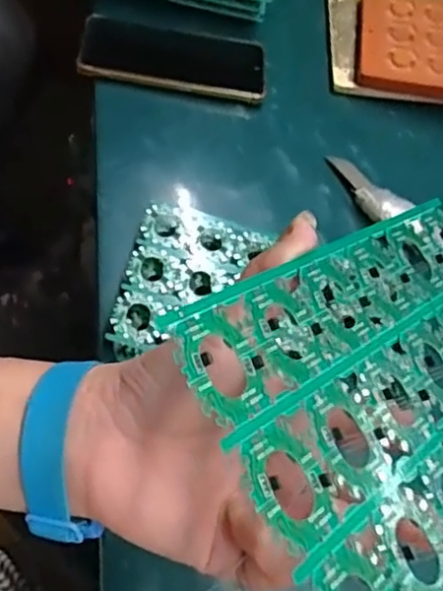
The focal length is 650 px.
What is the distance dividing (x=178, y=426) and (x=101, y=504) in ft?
0.141

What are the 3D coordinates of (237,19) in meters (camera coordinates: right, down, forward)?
(0.013, -0.272, 0.640)

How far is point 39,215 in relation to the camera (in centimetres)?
124.0

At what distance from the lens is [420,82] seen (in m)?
0.623

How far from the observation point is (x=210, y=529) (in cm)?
26.2

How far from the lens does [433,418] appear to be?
26.0 centimetres

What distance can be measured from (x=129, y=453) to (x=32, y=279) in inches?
19.45

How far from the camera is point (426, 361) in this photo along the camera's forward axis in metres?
0.274

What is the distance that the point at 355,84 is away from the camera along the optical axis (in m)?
0.624

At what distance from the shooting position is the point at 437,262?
12.33 inches

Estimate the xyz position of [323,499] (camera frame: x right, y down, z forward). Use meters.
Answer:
(0.028, 0.060, 0.205)

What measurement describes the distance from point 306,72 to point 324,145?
98 mm

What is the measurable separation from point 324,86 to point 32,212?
30.05 inches

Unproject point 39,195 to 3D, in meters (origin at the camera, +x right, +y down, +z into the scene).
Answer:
(-0.354, -0.194, 1.213)

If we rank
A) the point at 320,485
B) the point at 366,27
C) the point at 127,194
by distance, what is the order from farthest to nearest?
the point at 366,27 > the point at 127,194 > the point at 320,485

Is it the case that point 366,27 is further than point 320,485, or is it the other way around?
point 366,27

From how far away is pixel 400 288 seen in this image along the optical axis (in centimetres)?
28.6

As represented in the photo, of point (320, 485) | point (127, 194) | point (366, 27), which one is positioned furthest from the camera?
point (366, 27)

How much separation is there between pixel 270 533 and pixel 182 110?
0.412 m

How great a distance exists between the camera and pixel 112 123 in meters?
0.530

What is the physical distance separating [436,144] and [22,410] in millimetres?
484
